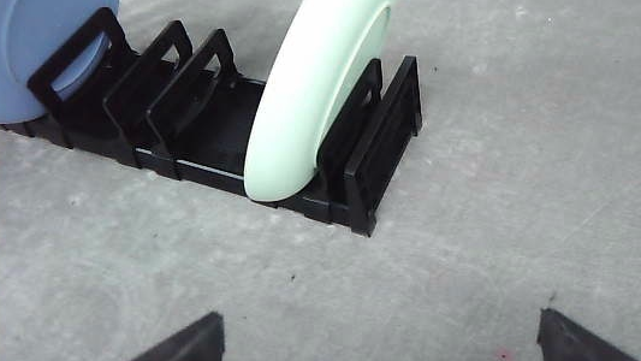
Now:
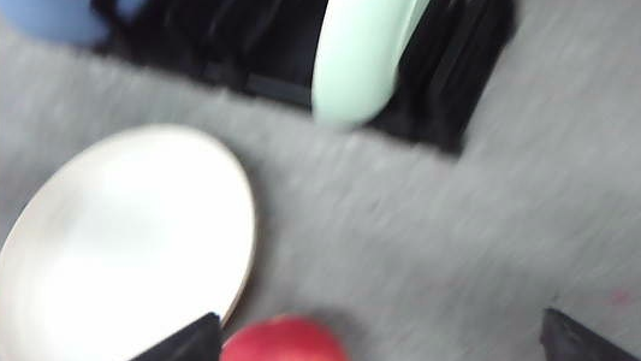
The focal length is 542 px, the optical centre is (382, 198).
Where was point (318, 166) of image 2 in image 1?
[240, 241]
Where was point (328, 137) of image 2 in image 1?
[252, 215]
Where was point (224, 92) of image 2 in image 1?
[150, 174]
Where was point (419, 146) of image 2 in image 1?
[334, 223]
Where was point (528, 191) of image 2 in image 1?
[428, 263]
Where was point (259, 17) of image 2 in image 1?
[190, 105]
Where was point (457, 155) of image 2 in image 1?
[368, 232]
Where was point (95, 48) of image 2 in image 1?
[22, 130]
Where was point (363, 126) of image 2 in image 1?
[287, 202]
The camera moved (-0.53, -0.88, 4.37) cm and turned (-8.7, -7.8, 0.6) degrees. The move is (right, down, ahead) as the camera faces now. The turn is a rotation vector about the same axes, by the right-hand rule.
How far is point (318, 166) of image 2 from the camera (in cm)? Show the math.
In image 1: (240, 241)
Lens distortion: small
Corrected for the turn = (240, 241) rotated by (8.7, 7.8, -0.6) degrees = (317, 159)
Shift in y = 159 − 166 = -7 px, too small to triangulate
Depth by eye ≈ 39.5 cm
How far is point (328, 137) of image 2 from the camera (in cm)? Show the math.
In image 1: (252, 215)
Lens distortion: small
Corrected for the turn = (252, 215) rotated by (8.7, 7.8, -0.6) degrees = (327, 134)
Shift in y = 134 − 137 = -3 px, too small to triangulate
Depth by eye ≈ 40.4 cm
